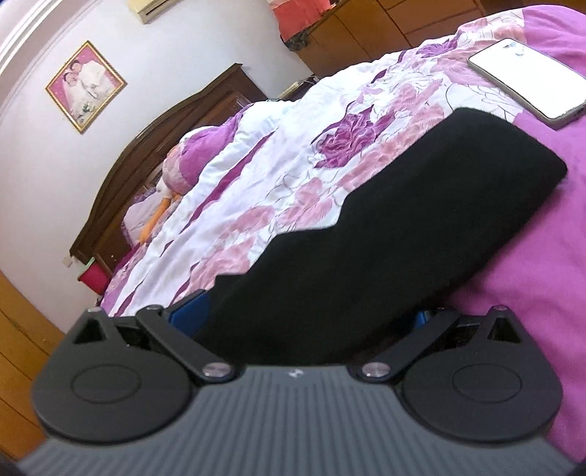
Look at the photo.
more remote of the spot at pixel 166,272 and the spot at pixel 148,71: The spot at pixel 148,71.
